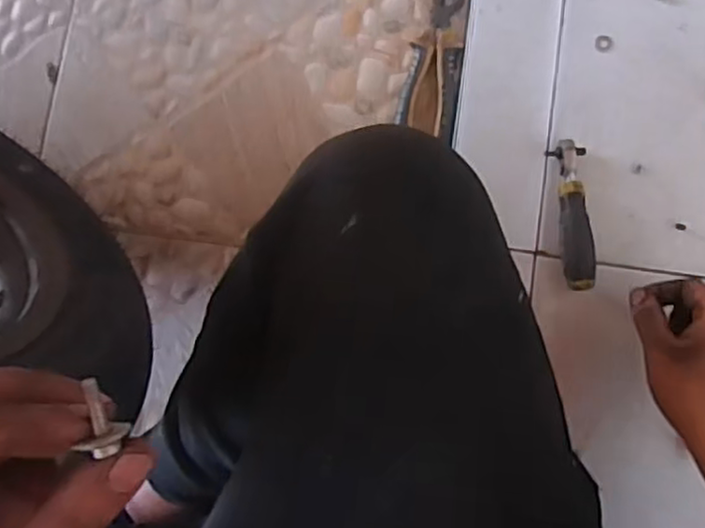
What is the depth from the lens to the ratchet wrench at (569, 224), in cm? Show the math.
Edge pixels: (565, 139), (580, 291)
Physical size across the line of sight ≈ 12.7 cm
Apparent size = √((580 - 565)² + (291 - 139)²) = 153 px
Focal length ≈ 680 px
Distance = focal length × physical size / apparent size = 680 × 12.7 / 153 = 56.4 cm
